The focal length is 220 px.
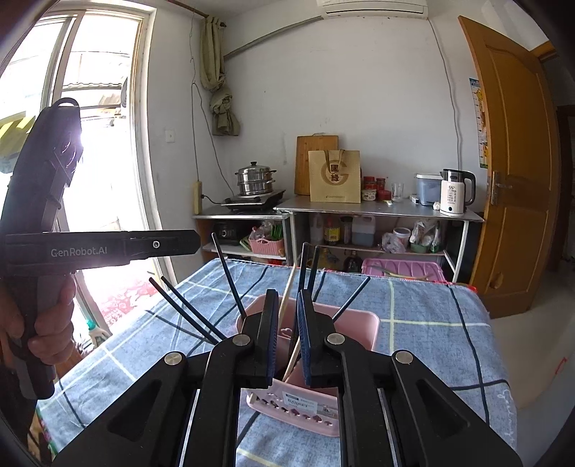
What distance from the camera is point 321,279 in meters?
0.522

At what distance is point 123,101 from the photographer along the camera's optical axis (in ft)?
5.129

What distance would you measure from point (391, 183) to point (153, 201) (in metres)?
1.571

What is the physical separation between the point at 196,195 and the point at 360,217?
1.135 metres

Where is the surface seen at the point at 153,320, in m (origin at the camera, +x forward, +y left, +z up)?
(0.413, 0.299, -0.180)

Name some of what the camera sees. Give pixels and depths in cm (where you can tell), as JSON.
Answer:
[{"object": "basket", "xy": [355, 323], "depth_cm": 22.5}, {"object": "wooden chopstick", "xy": [284, 303]}]

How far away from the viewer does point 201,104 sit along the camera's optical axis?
1349 mm

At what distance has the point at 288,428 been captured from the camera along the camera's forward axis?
205 millimetres

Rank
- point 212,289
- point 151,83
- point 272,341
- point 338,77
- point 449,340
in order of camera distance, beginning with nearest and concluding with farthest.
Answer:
point 272,341 < point 449,340 < point 212,289 < point 151,83 < point 338,77

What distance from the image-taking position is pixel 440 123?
1.061m

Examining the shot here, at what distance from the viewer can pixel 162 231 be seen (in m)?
0.138

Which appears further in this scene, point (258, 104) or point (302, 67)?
point (258, 104)

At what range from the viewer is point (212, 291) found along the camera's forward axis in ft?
1.735

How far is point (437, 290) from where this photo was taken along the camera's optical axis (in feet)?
1.376

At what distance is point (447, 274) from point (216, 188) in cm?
175.4

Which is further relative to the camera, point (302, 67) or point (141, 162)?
point (302, 67)

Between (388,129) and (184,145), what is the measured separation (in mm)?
1389

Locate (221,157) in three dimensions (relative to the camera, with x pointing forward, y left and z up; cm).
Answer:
(166.6, 52.1, 68.4)
